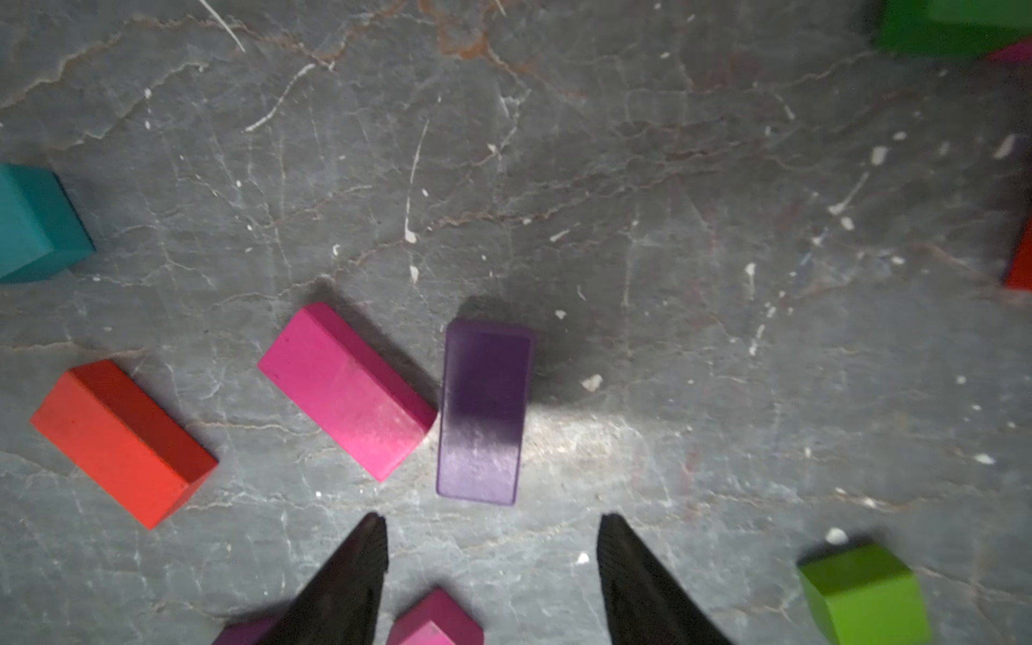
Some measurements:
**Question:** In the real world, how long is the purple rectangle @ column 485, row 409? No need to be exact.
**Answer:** 0.06 meters

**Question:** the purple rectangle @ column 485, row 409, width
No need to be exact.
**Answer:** 0.03 meters

